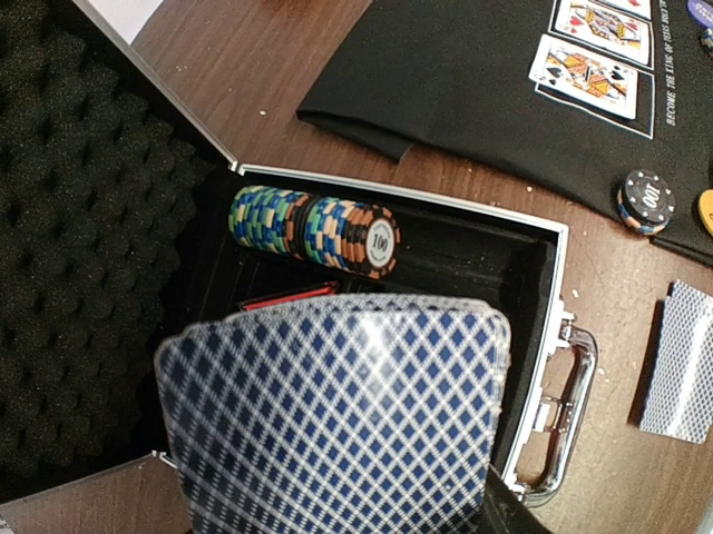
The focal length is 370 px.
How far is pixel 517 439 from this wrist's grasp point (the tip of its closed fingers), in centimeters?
10.7

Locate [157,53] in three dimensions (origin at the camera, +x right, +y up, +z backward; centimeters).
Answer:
(-24.7, 26.4, -34.0)

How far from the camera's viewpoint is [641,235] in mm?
199

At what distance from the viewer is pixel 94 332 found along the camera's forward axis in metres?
0.154

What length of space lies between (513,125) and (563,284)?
0.109 metres

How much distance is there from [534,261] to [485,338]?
0.478ft

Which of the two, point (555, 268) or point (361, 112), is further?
point (361, 112)

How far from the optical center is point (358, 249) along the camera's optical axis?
19.4 cm

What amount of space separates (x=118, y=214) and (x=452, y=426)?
0.174 metres

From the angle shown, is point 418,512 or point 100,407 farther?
point 100,407

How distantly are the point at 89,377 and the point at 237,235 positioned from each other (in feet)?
0.395

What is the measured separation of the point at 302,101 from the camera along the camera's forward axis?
24.6cm

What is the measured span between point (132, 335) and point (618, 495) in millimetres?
310

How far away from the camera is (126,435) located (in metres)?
0.187

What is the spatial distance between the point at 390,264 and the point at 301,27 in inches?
9.87

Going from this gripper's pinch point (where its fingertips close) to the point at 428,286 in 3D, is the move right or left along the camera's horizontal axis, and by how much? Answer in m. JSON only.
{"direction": "right", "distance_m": 0.034}

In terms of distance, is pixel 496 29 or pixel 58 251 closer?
pixel 58 251

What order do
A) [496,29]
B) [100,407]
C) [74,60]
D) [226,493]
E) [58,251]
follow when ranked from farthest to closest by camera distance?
[496,29] > [100,407] > [58,251] > [74,60] > [226,493]

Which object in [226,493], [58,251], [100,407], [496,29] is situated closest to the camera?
[226,493]

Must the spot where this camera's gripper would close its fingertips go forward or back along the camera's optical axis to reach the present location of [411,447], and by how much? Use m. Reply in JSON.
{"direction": "back", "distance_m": 0.032}

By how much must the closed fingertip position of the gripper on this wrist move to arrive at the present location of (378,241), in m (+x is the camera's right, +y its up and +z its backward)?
(0.005, 0.072, -0.113)

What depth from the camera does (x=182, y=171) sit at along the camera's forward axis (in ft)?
0.642

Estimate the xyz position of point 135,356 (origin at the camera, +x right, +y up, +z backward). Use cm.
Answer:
(-13.8, -4.7, -19.0)

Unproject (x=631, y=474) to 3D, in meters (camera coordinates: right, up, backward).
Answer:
(0.165, -0.123, -0.171)

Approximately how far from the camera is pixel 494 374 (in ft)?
0.207

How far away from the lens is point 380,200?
0.214 m

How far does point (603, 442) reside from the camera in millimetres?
181
